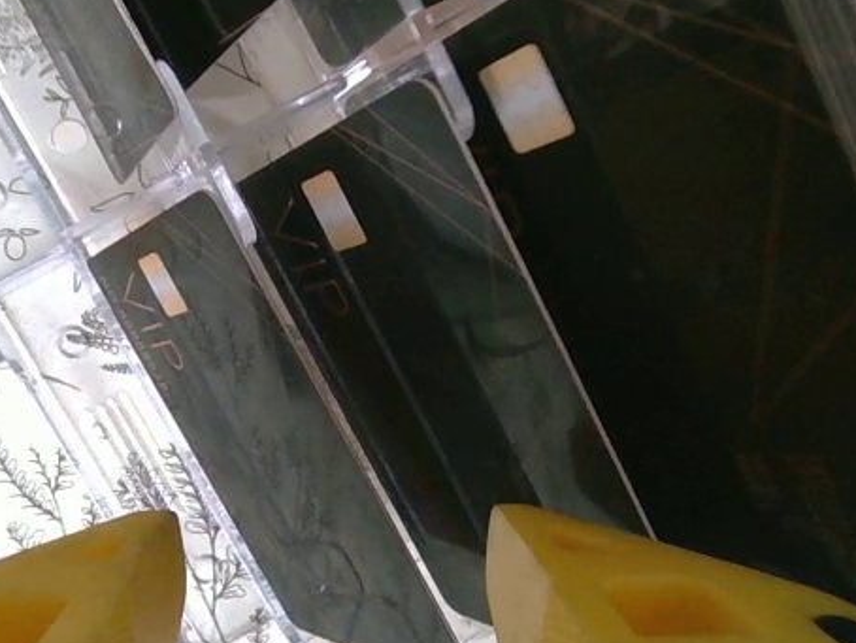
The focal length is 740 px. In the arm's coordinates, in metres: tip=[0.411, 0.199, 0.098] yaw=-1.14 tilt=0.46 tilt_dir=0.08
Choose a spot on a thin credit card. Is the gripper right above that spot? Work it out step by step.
Thin credit card: pixel (692, 225)
Spot straight below the gripper: (274, 411)
Offset right in the image ≈ 0.035 m
Offset up in the image ≈ 0.040 m
Image right, in the arm's axes = (cos(yaw), sin(yaw)) = (cos(-1.14), sin(-1.14)) = (0.418, -0.909)
Image up, in the arm's axes = (-sin(yaw), cos(yaw)) = (0.909, 0.418)
Move = offset right × image right + offset up × image up = 0.035 × (0.418, -0.909) + 0.040 × (0.909, 0.418) = (0.051, -0.015) m
Goal = tip + move = (0.411, 0.199) + (0.051, -0.015) = (0.462, 0.184) m
Distance to move = √(0.051² + (-0.015)²) = 0.053 m
Lined up (within 0.02 m)? 0.053 ≥ 0.02, so no
